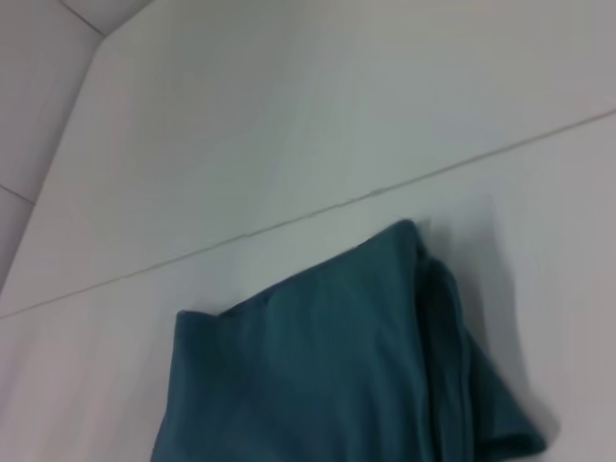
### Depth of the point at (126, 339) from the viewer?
Approximately 61.3 cm.

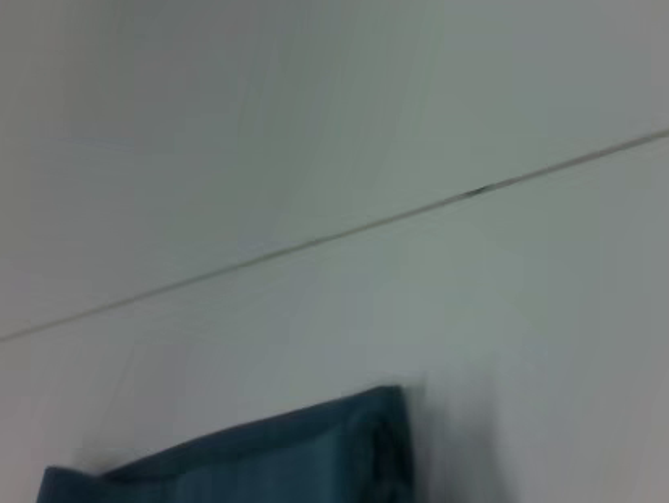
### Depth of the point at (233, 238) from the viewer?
Approximately 59.6 cm.

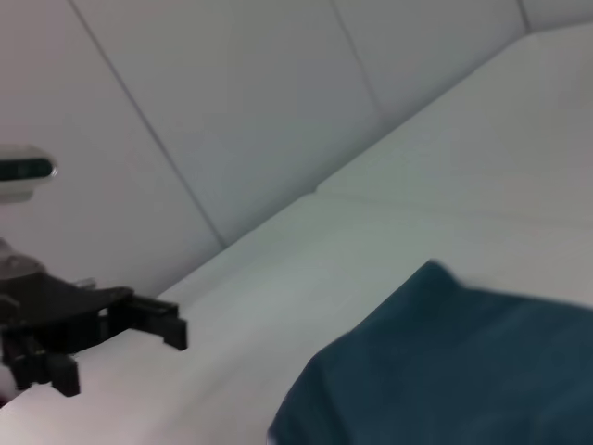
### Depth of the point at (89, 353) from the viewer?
Approximately 79.3 cm.

